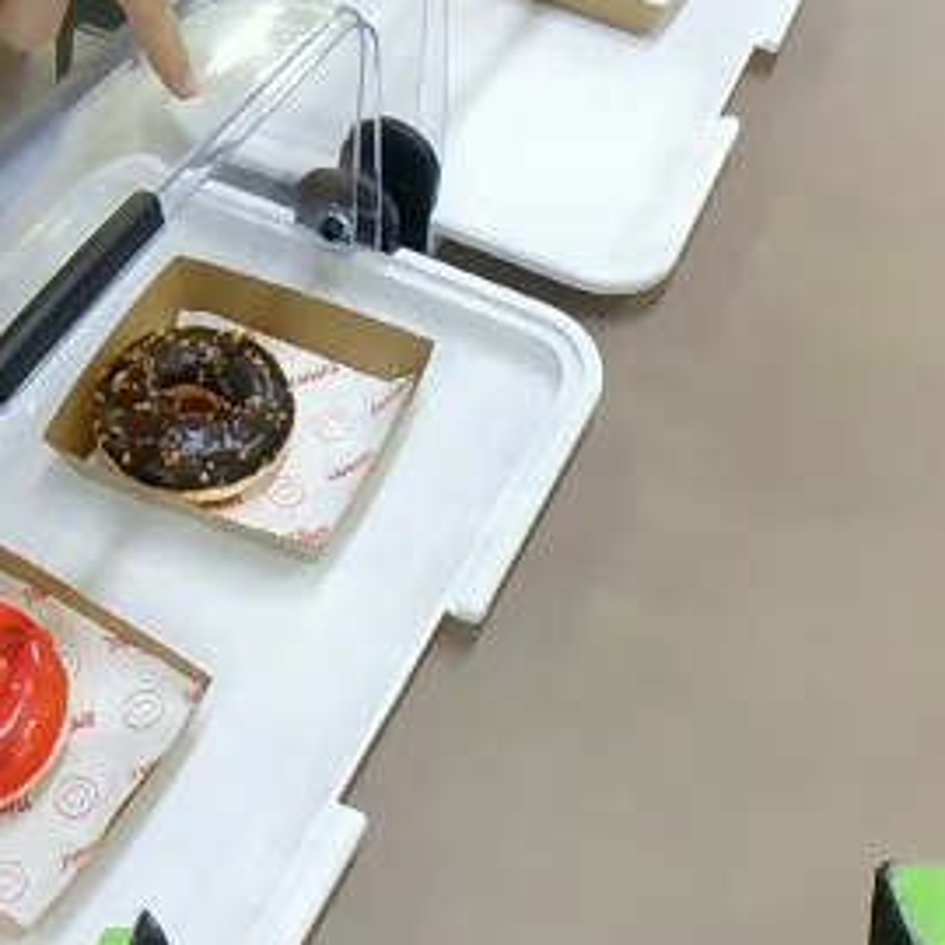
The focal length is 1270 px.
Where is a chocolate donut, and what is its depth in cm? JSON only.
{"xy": [190, 407], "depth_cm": 57.3}
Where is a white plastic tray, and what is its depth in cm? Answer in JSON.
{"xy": [239, 845], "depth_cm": 48.8}
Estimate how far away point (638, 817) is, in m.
0.52
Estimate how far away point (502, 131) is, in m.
0.72
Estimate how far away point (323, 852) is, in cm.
47.3
